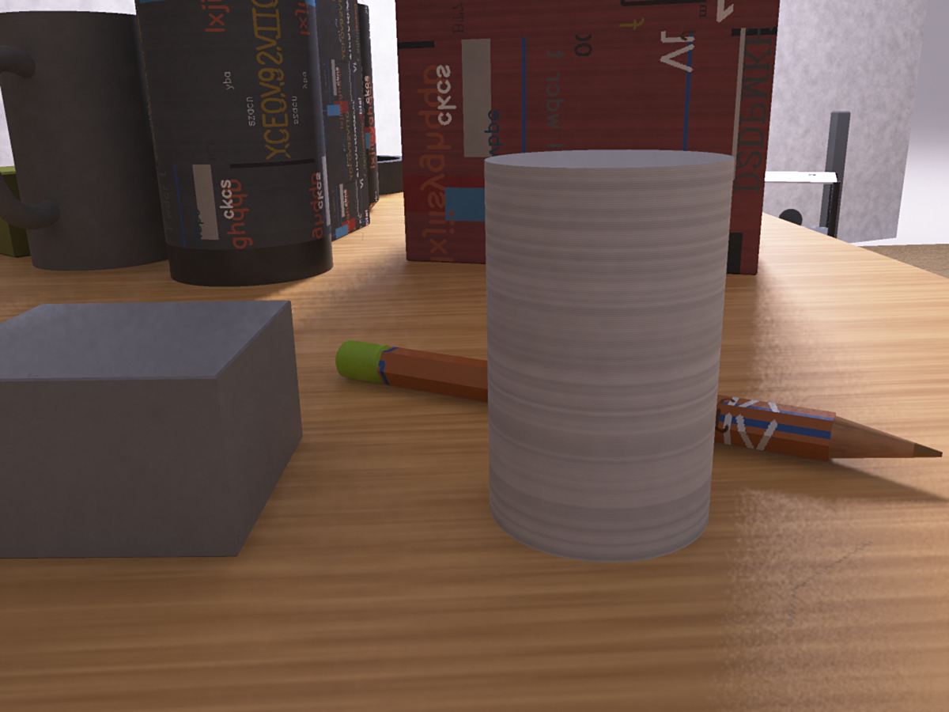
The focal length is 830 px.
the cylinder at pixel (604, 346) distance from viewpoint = 121 mm
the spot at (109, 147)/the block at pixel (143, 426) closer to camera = The block at pixel (143, 426)
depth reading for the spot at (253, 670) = 108 mm
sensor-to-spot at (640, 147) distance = 330 mm
